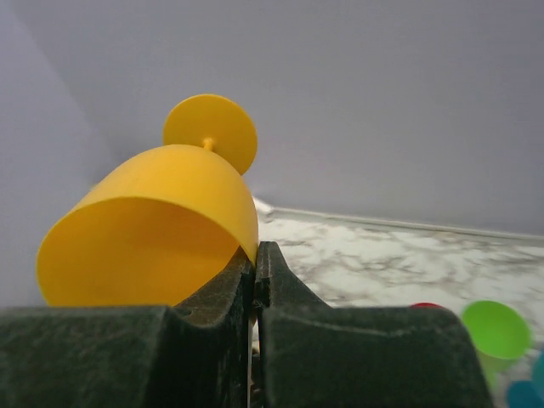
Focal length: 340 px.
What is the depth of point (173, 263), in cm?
17.5
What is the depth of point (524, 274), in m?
0.651
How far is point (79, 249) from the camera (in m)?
0.140
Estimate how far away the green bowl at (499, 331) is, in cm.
41.4
